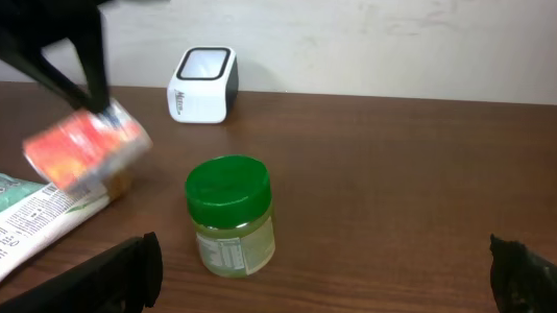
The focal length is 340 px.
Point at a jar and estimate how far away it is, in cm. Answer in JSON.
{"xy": [228, 188], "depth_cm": 25.9}
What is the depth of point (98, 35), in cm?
24.9
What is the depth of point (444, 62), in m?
0.583
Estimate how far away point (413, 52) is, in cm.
58.1
